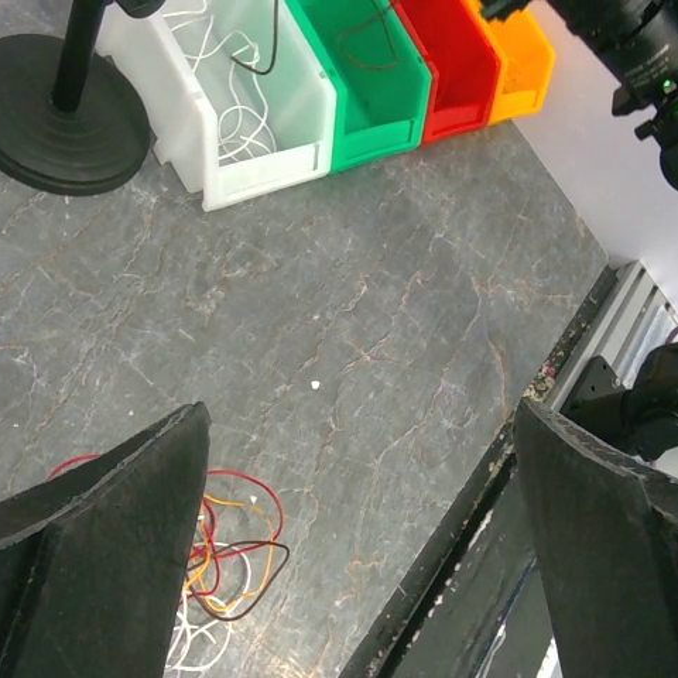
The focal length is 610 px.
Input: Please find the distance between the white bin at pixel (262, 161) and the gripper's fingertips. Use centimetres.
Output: 33.5 cm
